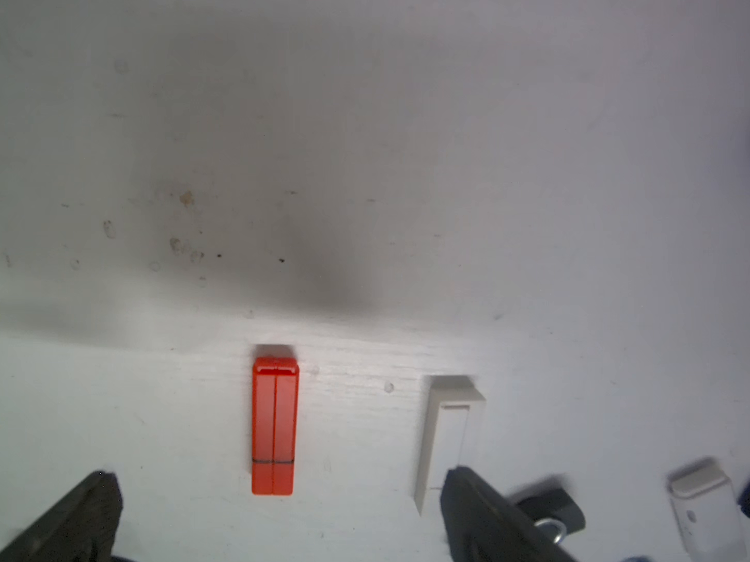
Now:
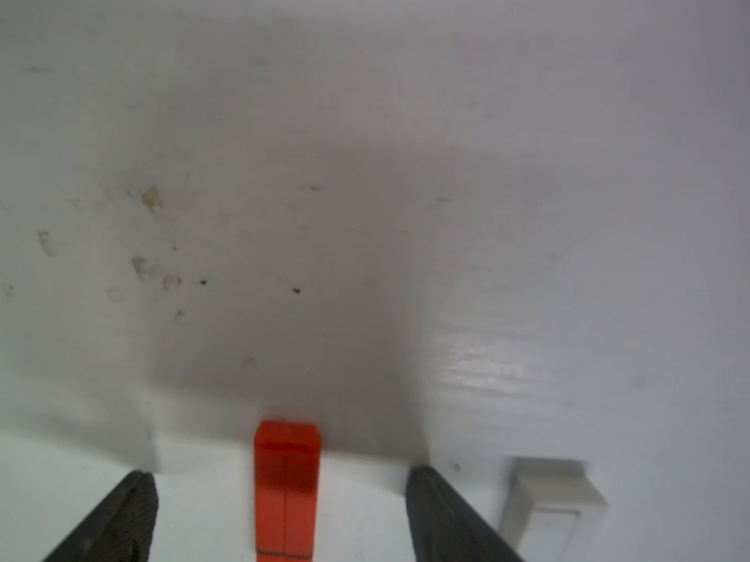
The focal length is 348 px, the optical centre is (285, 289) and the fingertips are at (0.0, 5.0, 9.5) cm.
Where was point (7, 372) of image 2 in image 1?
[65, 329]
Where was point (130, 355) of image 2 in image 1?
[163, 311]
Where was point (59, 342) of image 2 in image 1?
[109, 304]
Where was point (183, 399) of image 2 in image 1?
[201, 344]
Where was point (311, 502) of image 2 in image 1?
[293, 418]
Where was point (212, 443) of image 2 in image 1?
[220, 378]
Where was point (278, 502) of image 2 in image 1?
[269, 421]
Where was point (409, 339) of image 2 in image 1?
[357, 294]
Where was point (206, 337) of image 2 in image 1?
[219, 296]
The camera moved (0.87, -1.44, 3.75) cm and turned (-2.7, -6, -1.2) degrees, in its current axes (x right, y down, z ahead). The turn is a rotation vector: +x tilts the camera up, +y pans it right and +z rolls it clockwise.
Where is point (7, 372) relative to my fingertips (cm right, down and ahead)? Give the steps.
Same point in image 1: (65, 329)
Lens distortion: small
Without the rotation = (65, 329) rotated by (2.7, 6, 1.2) degrees = (113, 307)
Shift in x = 113 - 7 = 106 px
Pixels from centre = 113 - 285 = -172 px
Depth = (focal length × move right - pixels from centre × move ahead) / shift = (348 × 0.87 - (-172) × 3.75) / 106 = (302.76 - (-645)) / 106 = 947.76 / 106 = 8.9 cm
Right of the camera = (x - centre x) × depth / focal length = (7 - 285) × 8.9 / 348 = -7.1 cm
Down from the camera = (y - centre y) × depth / focal length = (372 - 289) × 8.9 / 348 = 2.1 cm
Offset = (right, down, depth) - fingertips = (-7.1, 2.1, 8.9) - (0.0, 5.0, 9.5) = (-7.1, -2.9, -0.6) cm
If I closed now, would that point be between the fingertips? no
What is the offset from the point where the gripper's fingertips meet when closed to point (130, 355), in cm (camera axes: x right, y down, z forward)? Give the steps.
Same point in image 1: (163, 311)
Lens distortion: small
Without the rotation = (163, 311) rotated by (2.7, 6, 1.2) degrees = (203, 292)
Shift in x = 203 - 130 = 73 px
Pixels from centre = 203 - 285 = -82 px
Depth = (focal length × move right - pixels from centre × move ahead) / shift = (348 × 0.87 - (-82) × 3.75) / 73 = (302.76 - (-307.5)) / 73 = 610.26 / 73 = 8.4 cm
Right of the camera = (x - centre x) × depth / focal length = (130 - 285) × 8.4 / 348 = -3.7 cm
Down from the camera = (y - centre y) × depth / focal length = (355 - 289) × 8.4 / 348 = 1.6 cm
Offset = (right, down, depth) - fingertips = (-3.7, 1.6, 8.4) - (0.0, 5.0, 9.5) = (-3.7, -3.4, -1.1) cm
If I closed now, would that point be between the fingertips? no
